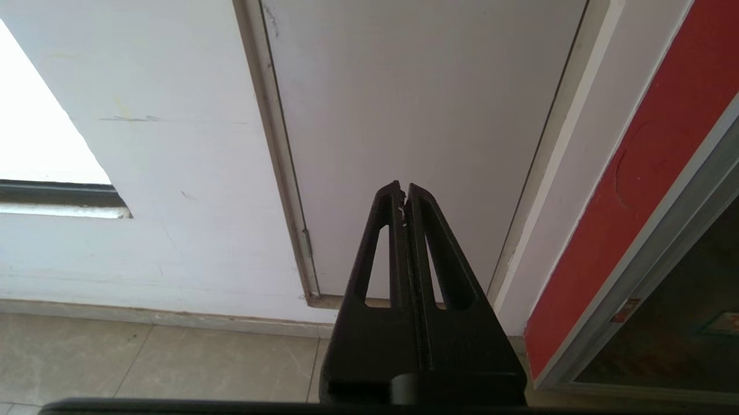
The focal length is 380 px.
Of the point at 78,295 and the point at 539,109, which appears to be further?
the point at 78,295

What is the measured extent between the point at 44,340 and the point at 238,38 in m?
1.28

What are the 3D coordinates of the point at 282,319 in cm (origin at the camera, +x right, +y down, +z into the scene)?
(-27.9, 34.6, 118.5)

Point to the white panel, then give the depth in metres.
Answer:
(415, 115), 0.692 metres

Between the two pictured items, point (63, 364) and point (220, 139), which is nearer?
point (220, 139)

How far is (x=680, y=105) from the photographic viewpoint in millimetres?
512

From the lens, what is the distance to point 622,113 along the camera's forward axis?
616 millimetres

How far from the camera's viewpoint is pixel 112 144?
30.11 inches

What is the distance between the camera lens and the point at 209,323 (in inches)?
47.87

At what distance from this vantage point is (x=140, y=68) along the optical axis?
64.4cm

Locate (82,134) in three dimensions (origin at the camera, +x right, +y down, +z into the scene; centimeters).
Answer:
(-58.4, -15.3, 75.5)

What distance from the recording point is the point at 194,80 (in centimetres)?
65.2

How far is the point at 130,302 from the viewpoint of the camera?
3.947 ft

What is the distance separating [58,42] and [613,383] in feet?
4.44

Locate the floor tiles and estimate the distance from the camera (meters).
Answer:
[144, 362], 1.168 meters

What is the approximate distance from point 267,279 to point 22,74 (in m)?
0.69

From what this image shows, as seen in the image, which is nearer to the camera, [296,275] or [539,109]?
[539,109]

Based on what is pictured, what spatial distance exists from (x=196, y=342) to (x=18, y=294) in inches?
24.55

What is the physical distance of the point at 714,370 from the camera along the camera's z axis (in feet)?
2.70
